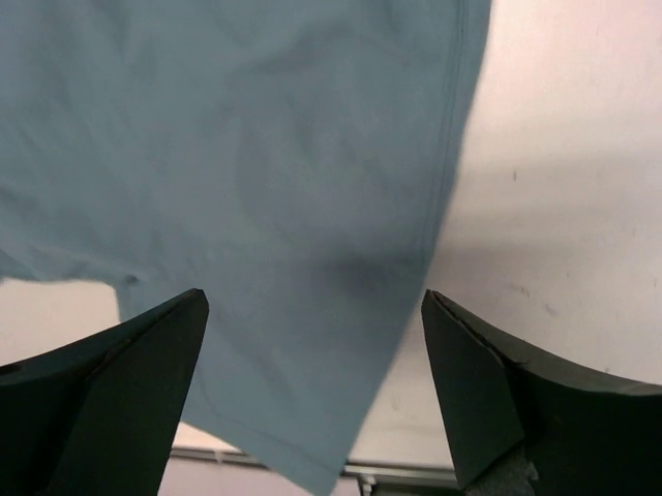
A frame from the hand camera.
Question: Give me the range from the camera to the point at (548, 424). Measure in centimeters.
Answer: 6.4 centimeters.

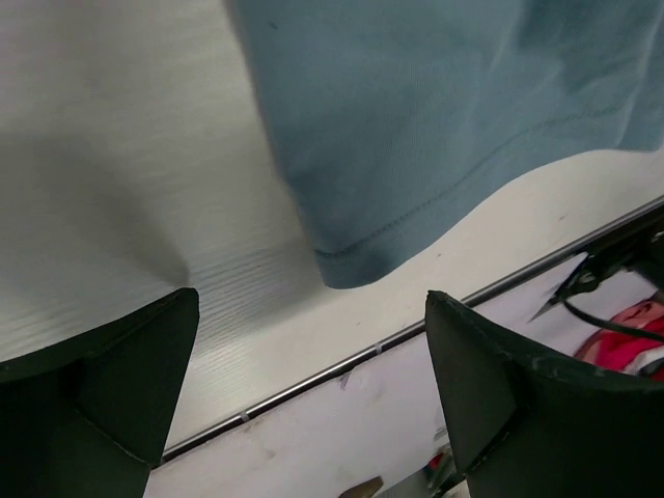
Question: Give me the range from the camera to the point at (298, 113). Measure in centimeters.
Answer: 12.4 centimeters.

